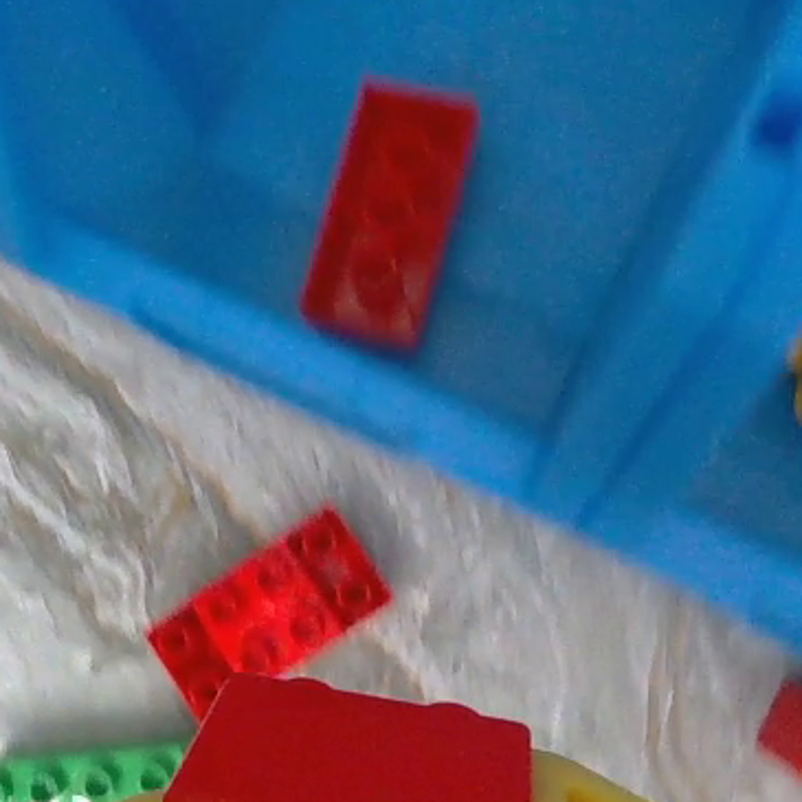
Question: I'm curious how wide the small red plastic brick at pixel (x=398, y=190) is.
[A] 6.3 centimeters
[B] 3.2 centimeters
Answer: [B] 3.2 centimeters

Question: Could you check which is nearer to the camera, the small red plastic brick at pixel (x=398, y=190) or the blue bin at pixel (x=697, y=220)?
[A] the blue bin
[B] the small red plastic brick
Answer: [A] the blue bin

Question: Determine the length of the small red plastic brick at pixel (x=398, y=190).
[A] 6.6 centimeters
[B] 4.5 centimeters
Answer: [A] 6.6 centimeters

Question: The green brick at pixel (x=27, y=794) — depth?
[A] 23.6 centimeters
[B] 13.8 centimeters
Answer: [A] 23.6 centimeters

